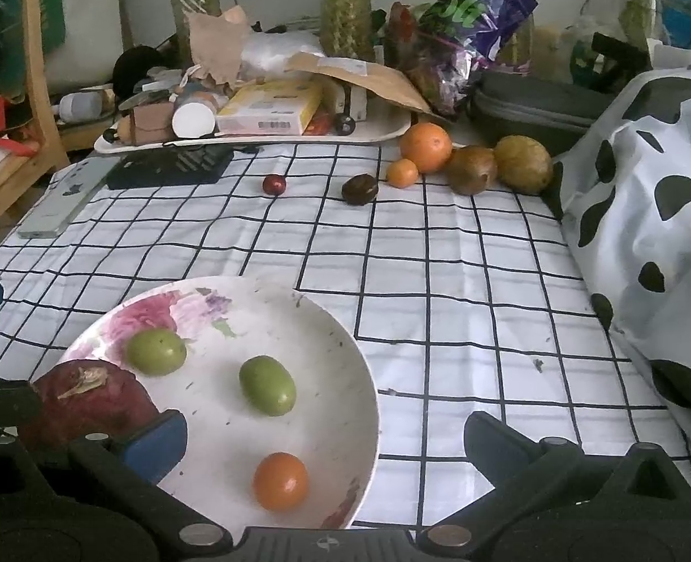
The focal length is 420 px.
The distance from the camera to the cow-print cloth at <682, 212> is 268 millimeters.
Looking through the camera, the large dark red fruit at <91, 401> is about 156 millimeters away.
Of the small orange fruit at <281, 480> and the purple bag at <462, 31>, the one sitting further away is the purple bag.
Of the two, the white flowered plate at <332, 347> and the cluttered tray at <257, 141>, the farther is the cluttered tray.
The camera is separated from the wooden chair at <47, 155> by 752 millimeters.
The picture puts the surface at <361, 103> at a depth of 497 millimeters.
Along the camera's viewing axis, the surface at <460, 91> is 452 millimeters out.
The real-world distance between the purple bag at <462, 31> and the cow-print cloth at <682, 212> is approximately 311 millimeters.
